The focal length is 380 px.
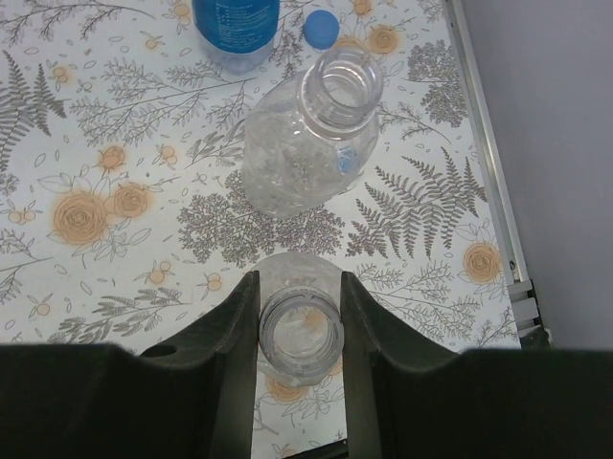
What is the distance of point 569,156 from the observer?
34.0 cm

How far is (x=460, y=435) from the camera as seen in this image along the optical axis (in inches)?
1.71

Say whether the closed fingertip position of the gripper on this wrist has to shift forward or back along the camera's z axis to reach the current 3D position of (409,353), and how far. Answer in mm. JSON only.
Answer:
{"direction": "back", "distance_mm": 77}

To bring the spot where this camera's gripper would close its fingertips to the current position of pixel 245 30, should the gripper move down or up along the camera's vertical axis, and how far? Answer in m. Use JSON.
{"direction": "up", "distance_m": 0.164}

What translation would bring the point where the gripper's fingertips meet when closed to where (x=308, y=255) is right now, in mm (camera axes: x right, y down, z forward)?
(3, 1, 187)

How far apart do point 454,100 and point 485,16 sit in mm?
104

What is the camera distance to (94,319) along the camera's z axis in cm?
30.1

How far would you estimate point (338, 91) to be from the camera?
0.138 meters

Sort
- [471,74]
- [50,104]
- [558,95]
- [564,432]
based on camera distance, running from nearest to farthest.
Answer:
[564,432], [50,104], [558,95], [471,74]

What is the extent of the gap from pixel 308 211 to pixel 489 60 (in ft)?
0.853

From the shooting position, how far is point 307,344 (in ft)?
0.491

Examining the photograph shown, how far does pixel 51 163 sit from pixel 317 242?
230 millimetres

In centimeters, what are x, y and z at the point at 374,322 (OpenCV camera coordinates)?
(1.7, 2.2, 9.3)

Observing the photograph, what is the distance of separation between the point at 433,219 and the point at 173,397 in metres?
0.342

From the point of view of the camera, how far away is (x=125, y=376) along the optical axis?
42 mm

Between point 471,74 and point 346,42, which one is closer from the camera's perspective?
point 346,42

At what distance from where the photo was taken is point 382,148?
14.05 inches

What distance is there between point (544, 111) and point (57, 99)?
1.423ft

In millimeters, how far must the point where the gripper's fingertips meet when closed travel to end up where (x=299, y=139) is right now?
61

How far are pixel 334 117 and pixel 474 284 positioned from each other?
0.286m

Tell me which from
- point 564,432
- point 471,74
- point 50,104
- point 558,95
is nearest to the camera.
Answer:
point 564,432

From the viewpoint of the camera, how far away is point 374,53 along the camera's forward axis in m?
0.362

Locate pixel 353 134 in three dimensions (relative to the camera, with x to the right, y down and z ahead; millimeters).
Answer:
(19, -40, 151)

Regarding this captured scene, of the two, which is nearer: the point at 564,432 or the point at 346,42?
the point at 564,432

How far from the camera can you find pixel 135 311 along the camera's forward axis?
0.307 meters

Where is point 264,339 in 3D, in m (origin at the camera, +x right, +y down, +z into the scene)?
(-0.015, 0.039, 0.137)

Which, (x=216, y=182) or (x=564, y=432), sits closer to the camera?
(x=564, y=432)
